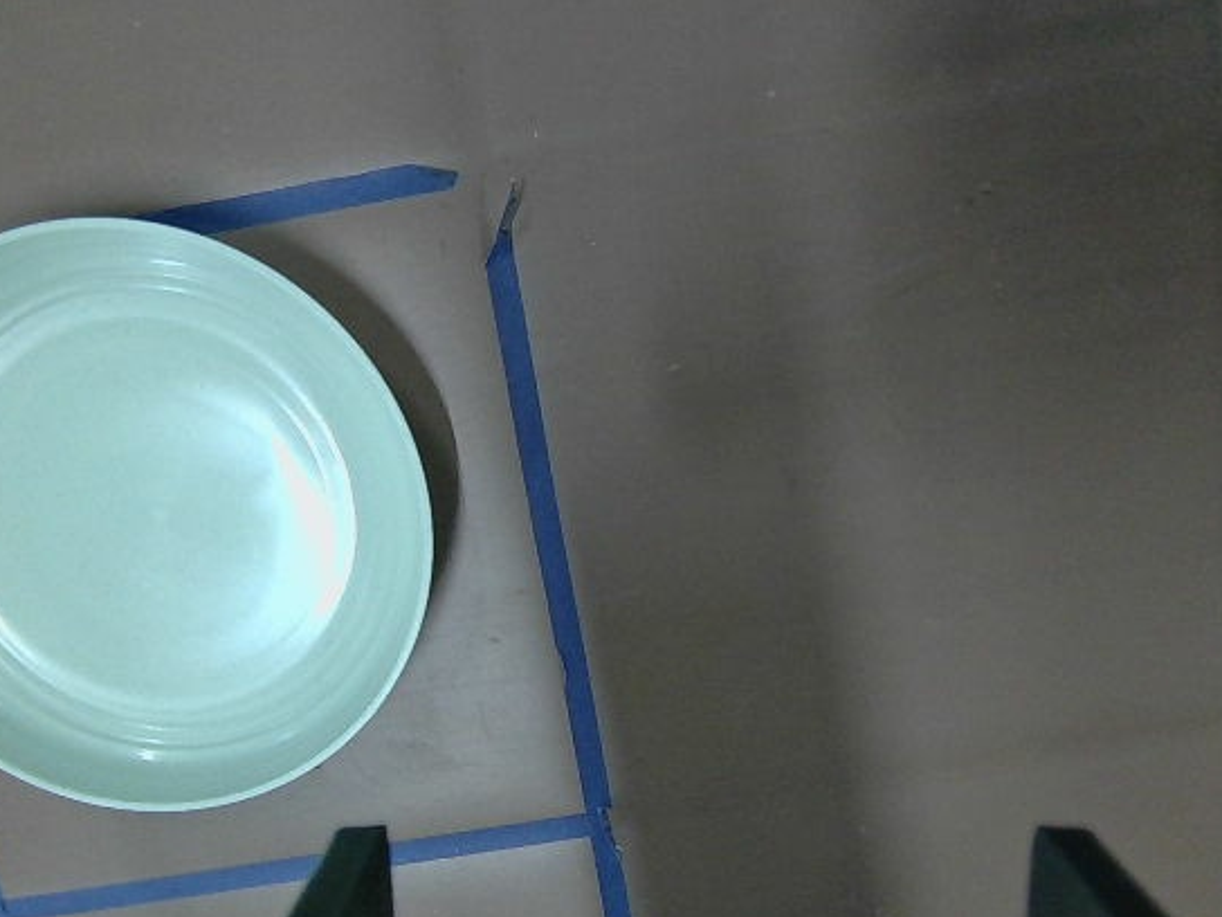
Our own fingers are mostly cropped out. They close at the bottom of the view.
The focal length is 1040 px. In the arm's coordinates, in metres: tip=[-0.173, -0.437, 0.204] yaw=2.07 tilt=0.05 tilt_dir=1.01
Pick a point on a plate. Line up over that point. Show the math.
Plate: at (153, 504)
Going straight down, the gripper lands at: (626, 589)
Offset right in the image ≈ -0.163 m
Offset up in the image ≈ 0.034 m
Image right, in the arm's axes = (cos(yaw), sin(yaw)) = (cos(2.07), sin(2.07)) = (-0.479, 0.878)
Image up, in the arm's axes = (-sin(yaw), cos(yaw)) = (-0.878, -0.479)
Move = offset right · image right + offset up · image up = -0.163 · (-0.479, 0.878) + 0.034 · (-0.878, -0.479) = (0.048, -0.159) m
Goal = tip + move = (-0.173, -0.437) + (0.048, -0.159) = (-0.125, -0.596) m
Length of the move = √(0.048² + (-0.159)²) = 0.166 m
Already lined up (within 0.02 m)? 0.166 ≥ 0.02, so no
